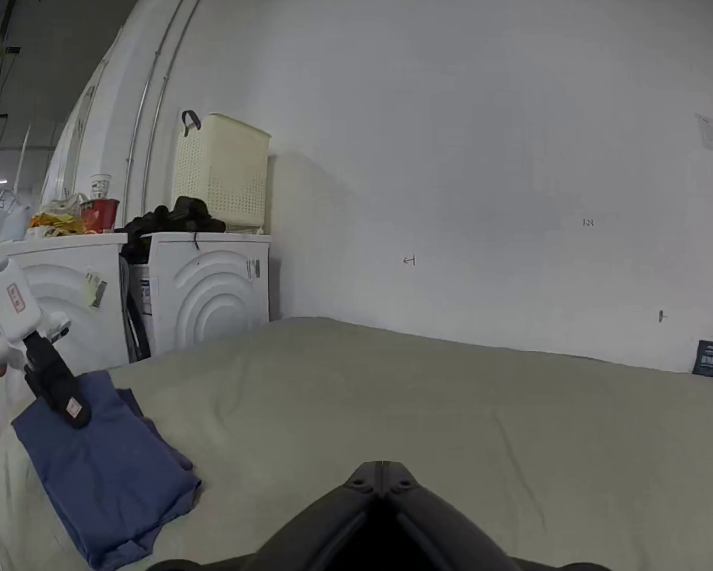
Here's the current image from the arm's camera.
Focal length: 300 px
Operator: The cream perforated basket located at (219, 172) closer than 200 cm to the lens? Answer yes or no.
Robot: Yes.
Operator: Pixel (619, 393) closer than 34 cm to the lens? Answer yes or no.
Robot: No.
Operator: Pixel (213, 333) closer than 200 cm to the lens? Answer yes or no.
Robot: Yes.
